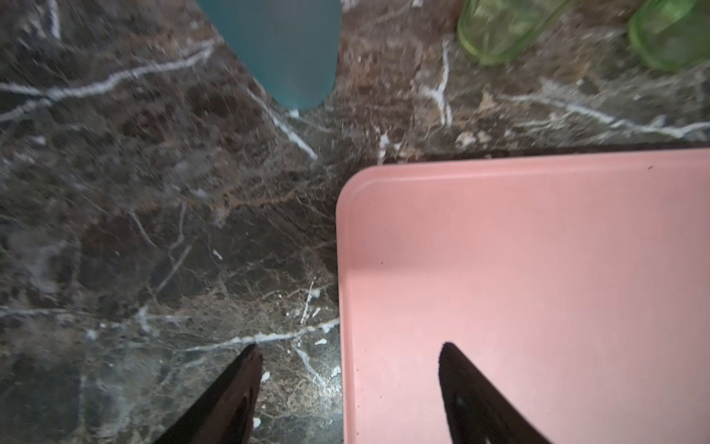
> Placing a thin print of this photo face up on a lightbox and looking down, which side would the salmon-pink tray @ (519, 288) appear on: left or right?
right
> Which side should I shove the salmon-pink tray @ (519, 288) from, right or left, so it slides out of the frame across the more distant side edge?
right
